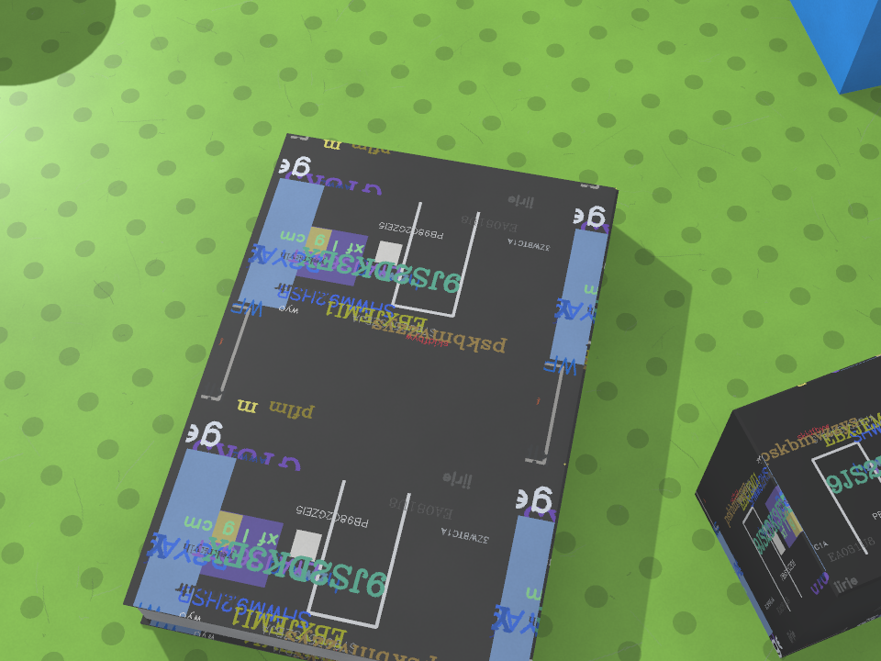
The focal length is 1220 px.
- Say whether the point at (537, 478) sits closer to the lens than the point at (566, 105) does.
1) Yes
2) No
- 1
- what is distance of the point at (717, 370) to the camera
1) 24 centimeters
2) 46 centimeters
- 2
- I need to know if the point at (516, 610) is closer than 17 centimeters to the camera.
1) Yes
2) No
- 2
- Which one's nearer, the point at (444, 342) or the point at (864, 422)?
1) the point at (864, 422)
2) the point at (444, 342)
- 1
